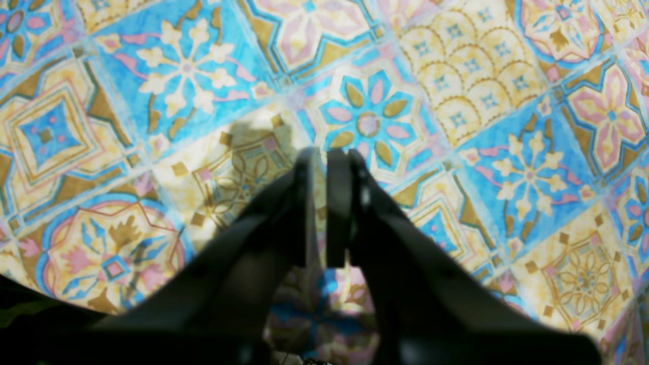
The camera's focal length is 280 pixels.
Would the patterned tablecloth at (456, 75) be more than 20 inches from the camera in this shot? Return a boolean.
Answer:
False
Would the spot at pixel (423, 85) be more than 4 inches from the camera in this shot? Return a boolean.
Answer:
True
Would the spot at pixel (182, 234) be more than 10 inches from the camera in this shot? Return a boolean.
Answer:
False
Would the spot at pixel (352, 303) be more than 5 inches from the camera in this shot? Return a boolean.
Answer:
True
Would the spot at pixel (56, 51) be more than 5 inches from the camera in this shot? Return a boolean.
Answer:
True
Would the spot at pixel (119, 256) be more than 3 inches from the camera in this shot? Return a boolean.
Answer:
True
